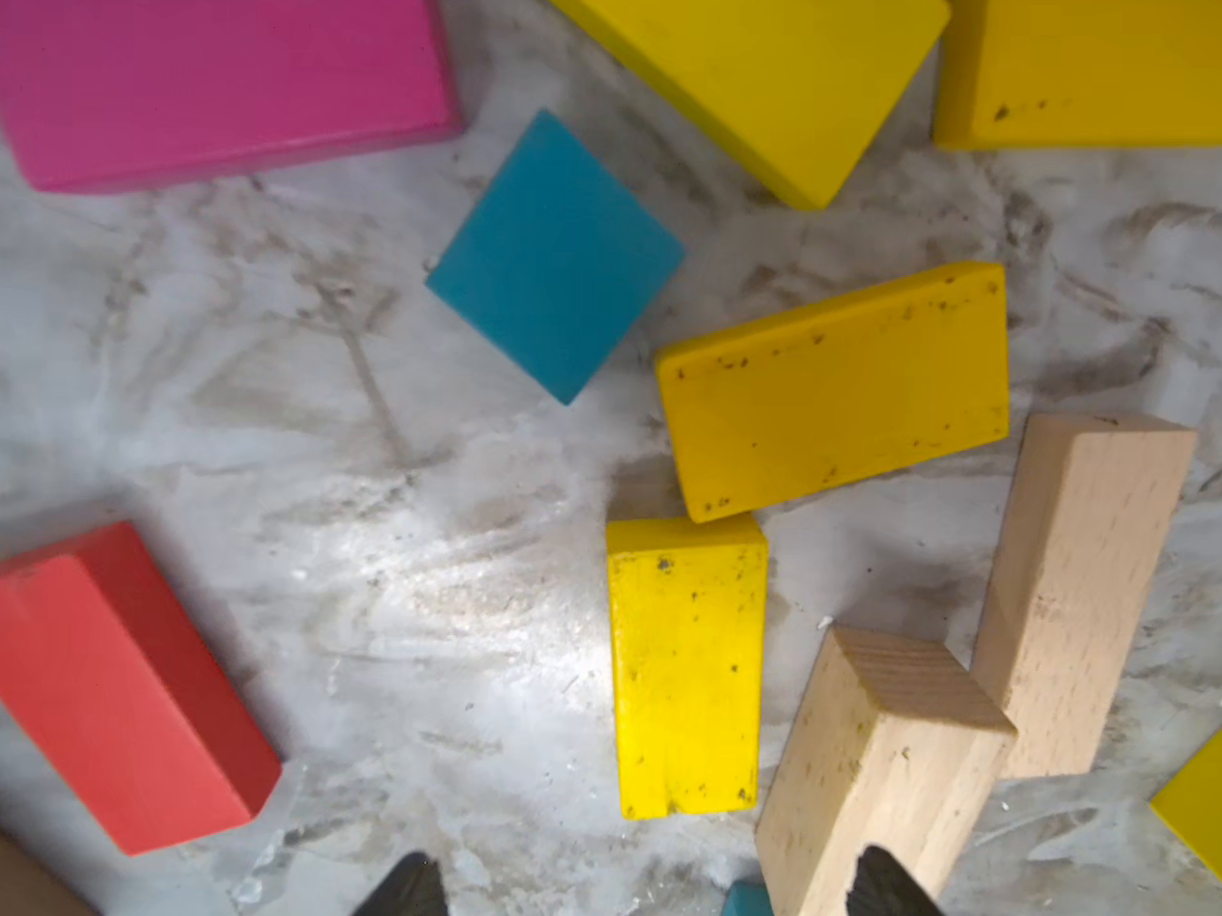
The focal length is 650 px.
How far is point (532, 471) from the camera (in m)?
0.126
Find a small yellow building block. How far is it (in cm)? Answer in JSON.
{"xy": [688, 573], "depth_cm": 12.0}
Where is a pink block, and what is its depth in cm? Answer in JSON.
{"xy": [186, 46], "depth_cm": 8.7}
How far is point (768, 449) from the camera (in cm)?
11.3
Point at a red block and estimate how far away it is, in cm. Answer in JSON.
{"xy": [70, 625], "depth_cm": 11.4}
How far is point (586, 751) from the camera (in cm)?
15.1
